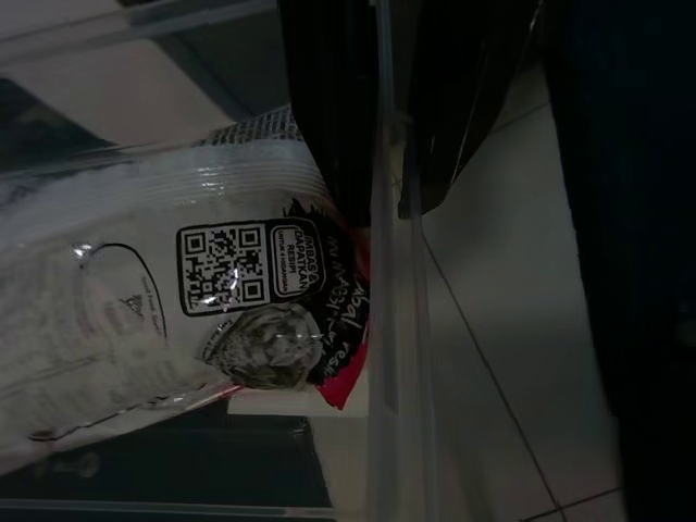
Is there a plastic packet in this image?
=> Yes
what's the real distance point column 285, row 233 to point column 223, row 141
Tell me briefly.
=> Close to 3.4cm.
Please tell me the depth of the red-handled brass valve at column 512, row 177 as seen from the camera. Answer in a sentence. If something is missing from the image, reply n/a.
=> n/a
